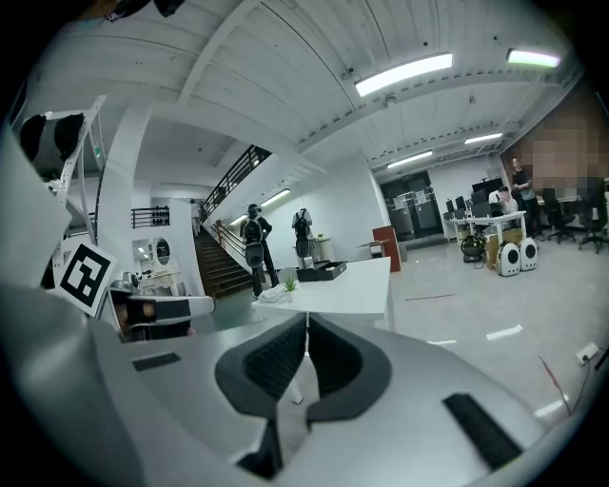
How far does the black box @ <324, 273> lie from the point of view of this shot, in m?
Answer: 0.829 m
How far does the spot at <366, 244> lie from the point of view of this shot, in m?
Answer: 2.969 m
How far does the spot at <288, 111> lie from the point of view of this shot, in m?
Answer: 1.666 m
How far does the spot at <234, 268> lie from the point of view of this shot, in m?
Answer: 4.082 m
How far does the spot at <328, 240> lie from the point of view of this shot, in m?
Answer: 3.465 m
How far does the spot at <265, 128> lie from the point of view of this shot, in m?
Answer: 1.871 m
